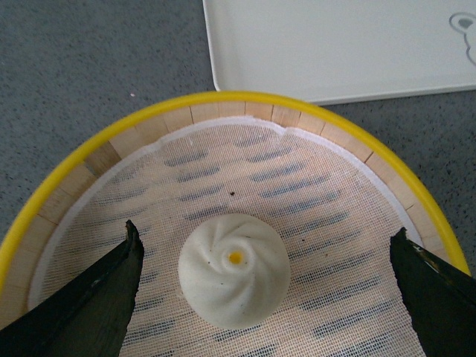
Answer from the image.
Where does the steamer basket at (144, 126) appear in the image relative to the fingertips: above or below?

Above.

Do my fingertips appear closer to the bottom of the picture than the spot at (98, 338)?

No.

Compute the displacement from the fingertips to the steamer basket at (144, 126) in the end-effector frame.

0.064 m to the left, 0.010 m up, 0.091 m forward.

